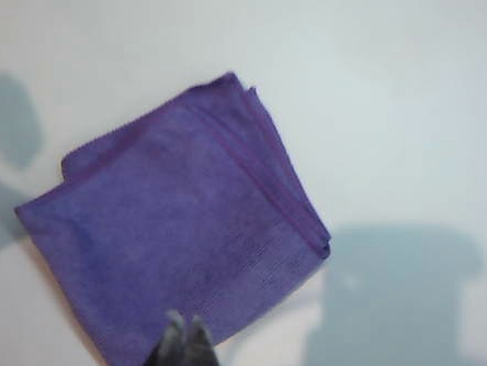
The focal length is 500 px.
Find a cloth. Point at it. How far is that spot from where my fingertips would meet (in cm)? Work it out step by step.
Where the fingertips would meet: pixel (188, 324), depth ≈ 9.6 cm
Cloth: pixel (181, 211), depth ≈ 32.8 cm
Forward = object depth − fingertip depth = 32.8 − 9.6 = 23.2 cm
Right of the fingertips ≈ -2.7 cm
Down from the fingertips ≈ 1.6 cm
Total distance = √(forward² + right² + down²) = √(23.2² + (-2.7)² + 1.6²) = 23.4 cm
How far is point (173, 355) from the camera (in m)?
0.09
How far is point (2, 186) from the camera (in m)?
0.37
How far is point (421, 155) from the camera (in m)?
0.32
